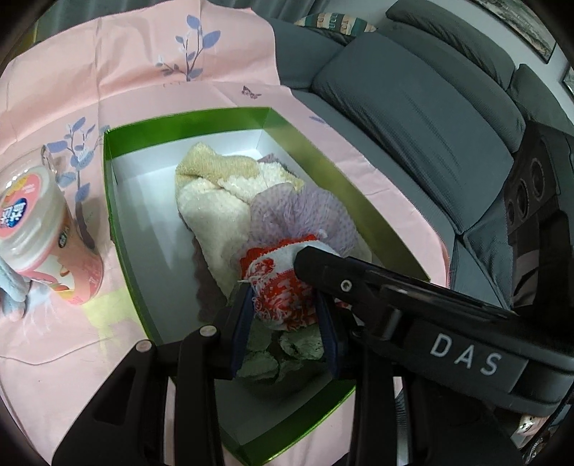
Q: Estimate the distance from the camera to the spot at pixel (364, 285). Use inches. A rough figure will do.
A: The spot at pixel (364, 285) has a depth from the camera of 3in.
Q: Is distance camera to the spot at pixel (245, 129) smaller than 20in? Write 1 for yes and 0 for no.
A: 1
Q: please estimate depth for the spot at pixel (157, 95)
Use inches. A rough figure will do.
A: The range from the camera to the spot at pixel (157, 95) is 12in.
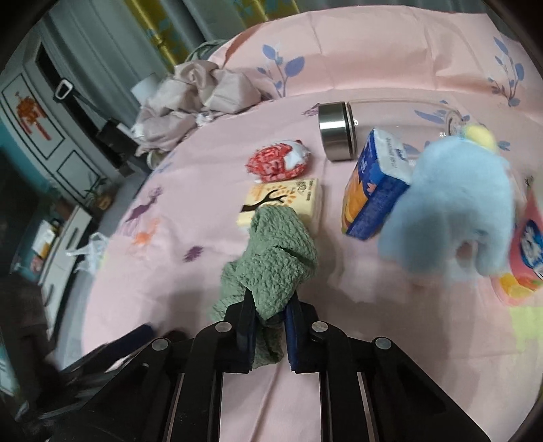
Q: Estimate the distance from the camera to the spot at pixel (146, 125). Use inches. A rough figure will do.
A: The spot at pixel (146, 125) has a depth from the camera of 15in.
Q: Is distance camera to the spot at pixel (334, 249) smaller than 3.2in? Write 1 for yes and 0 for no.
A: 0
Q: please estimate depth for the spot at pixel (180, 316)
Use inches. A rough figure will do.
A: The range from the camera to the spot at pixel (180, 316) is 7in.
